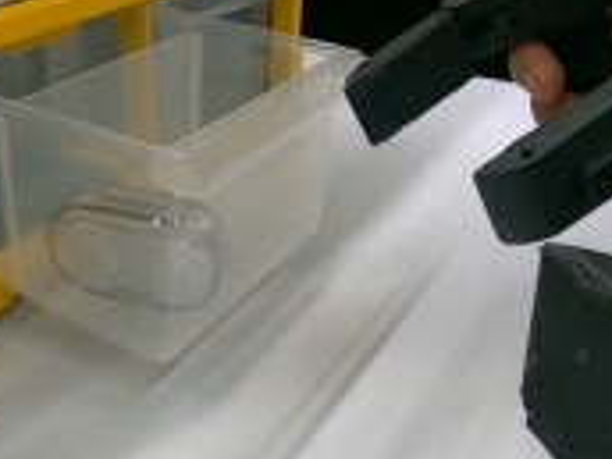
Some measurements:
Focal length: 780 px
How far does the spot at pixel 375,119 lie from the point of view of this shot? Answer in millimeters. 242 mm
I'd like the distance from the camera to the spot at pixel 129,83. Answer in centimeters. 32.6 cm
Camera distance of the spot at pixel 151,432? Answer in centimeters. 25.8 cm
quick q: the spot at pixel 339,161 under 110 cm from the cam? Yes
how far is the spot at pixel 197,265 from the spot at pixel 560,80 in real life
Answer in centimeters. 12.6 cm
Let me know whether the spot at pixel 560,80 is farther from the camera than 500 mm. No
